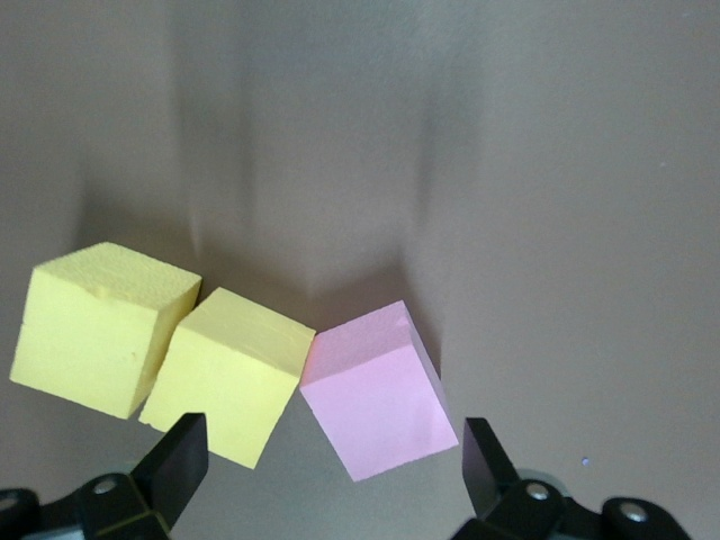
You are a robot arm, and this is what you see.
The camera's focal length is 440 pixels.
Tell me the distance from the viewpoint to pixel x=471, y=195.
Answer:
About 24.4 cm.
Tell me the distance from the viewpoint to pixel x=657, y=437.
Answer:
About 28.7 cm.
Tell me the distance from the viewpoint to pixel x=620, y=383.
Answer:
About 27.6 cm.
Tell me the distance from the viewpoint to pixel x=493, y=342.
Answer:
About 26.9 cm.
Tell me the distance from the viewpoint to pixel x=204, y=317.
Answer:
About 22.0 cm.
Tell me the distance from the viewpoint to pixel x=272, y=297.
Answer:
About 26.2 cm.
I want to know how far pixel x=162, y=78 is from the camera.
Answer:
About 22.8 cm.
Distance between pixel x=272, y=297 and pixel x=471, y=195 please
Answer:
About 13.0 cm.
